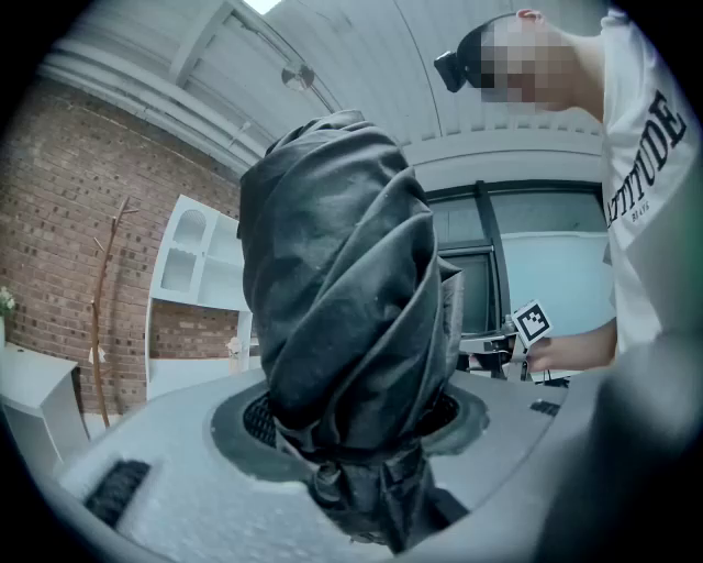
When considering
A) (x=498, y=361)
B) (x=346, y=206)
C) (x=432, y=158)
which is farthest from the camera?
(x=432, y=158)

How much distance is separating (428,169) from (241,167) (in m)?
1.806

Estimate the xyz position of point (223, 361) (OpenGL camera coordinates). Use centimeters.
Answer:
(-106.6, -67.2, -109.7)

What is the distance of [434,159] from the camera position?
1.280 metres

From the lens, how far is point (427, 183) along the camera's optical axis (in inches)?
60.41

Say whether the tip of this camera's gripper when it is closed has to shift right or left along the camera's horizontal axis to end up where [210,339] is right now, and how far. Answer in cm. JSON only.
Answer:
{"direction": "left", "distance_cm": 117.6}

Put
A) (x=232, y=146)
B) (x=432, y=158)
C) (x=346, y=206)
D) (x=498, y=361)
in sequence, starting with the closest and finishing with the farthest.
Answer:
(x=346, y=206) < (x=498, y=361) < (x=232, y=146) < (x=432, y=158)

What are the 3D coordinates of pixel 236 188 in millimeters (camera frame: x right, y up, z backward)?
(-1134, 908, -1321)

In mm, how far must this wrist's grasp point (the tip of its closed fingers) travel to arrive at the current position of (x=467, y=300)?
1672

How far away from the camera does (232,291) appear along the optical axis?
1230 millimetres

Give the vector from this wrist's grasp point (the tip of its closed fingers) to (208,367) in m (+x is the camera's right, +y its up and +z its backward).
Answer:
(-1.109, -0.617, -0.838)

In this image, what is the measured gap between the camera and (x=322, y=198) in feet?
0.224

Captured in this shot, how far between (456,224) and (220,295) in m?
2.343

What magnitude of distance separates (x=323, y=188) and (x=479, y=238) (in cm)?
195.0

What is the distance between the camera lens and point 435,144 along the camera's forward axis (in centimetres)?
125.1

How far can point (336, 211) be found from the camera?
0.069 metres

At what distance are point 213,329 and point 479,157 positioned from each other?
2811 millimetres

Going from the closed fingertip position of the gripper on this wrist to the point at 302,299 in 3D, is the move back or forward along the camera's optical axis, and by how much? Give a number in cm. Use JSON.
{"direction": "back", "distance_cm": 4.4}

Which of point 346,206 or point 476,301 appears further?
point 476,301

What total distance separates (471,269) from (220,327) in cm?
231.1

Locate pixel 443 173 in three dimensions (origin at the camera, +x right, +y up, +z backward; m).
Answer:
(0.914, 1.076, -1.368)

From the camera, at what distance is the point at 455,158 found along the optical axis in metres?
1.198

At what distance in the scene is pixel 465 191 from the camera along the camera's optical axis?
57.82 inches

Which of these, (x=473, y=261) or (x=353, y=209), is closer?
(x=353, y=209)

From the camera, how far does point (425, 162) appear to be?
132.7 centimetres

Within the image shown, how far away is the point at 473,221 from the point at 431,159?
0.779 m
